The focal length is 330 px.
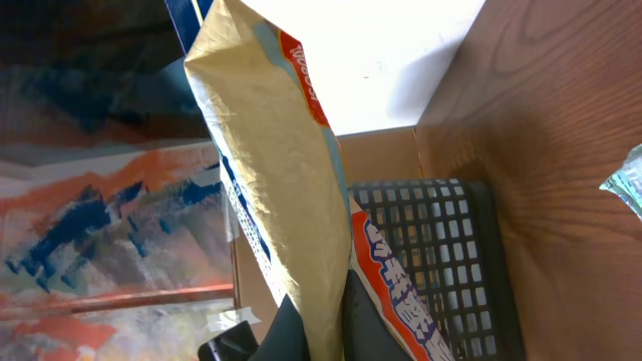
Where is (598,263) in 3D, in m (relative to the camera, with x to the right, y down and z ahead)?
(0.280, 0.084, 0.322)

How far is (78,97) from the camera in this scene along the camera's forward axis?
3.593 ft

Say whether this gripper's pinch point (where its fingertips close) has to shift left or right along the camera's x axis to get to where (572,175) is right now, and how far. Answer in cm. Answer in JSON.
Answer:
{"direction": "right", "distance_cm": 27.0}

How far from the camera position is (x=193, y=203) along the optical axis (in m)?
1.031

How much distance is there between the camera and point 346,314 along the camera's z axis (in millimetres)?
73

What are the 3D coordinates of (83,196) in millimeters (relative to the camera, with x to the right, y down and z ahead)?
(-770, 55, 1061)

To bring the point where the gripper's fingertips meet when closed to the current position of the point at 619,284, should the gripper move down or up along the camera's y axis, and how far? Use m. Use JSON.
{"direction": "down", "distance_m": 0.063}

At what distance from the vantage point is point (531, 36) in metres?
0.381

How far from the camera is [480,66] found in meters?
0.521

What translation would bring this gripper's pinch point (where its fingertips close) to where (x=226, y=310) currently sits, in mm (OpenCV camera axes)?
(-274, 357, 874)

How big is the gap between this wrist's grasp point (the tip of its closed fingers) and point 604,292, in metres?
0.370

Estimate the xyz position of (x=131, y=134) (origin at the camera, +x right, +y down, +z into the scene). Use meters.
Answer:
(-0.611, -0.146, 1.063)

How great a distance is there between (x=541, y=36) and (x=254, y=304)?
36.22 inches

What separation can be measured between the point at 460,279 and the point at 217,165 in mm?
795

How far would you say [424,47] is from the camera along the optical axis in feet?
1.949

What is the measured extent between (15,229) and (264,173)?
1394 millimetres

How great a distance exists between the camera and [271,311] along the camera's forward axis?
0.965m

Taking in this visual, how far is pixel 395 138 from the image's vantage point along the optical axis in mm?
1024

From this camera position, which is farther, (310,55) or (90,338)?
(90,338)

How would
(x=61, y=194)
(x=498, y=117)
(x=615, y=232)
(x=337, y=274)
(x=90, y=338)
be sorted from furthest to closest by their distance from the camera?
(x=61, y=194) → (x=90, y=338) → (x=498, y=117) → (x=615, y=232) → (x=337, y=274)

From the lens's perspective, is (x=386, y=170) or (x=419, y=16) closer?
(x=419, y=16)

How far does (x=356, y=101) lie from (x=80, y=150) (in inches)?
36.80

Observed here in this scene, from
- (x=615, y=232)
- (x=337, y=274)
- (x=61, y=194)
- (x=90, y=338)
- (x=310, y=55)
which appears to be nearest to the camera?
(x=337, y=274)

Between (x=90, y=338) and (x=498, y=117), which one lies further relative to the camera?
(x=90, y=338)

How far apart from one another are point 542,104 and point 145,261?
1.072m

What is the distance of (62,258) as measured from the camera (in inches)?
40.58

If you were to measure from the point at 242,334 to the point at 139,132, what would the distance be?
878mm
